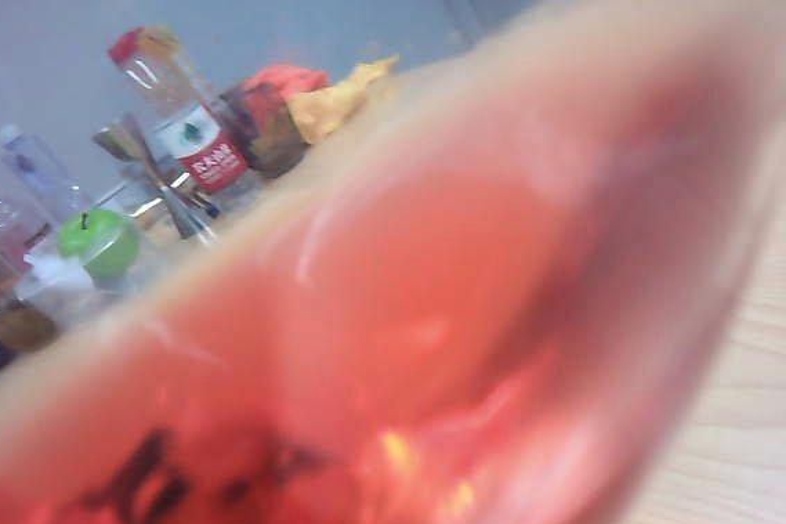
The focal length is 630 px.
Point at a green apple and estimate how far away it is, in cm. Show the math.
Position in the image: (104, 239)
Opposite edges: (83, 264), (119, 213)
Size in the image = √((119 − 83)² + (264 − 213)²) = 62 px
True size ≈ 6.7 cm
Depth = focal length × true size ÷ size in the image = 630 × 6.7 ÷ 62 = 68.1 cm
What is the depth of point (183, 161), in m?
0.74
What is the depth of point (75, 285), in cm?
65.0
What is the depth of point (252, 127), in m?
0.82
